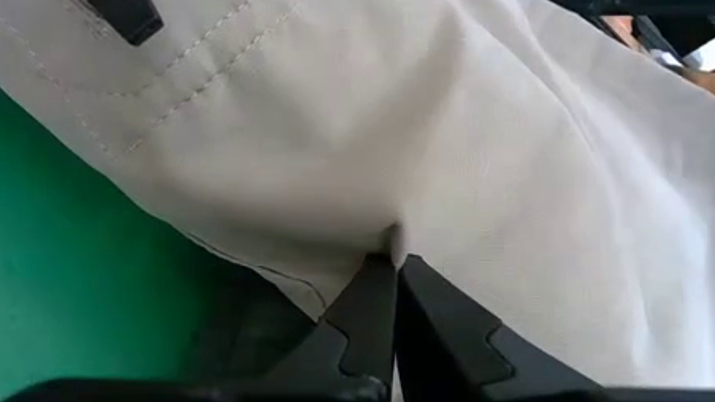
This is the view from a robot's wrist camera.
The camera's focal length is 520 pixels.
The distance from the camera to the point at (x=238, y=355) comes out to 6in.
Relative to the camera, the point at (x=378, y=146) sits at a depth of 5in.
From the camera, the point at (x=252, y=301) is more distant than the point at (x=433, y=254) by 1in.
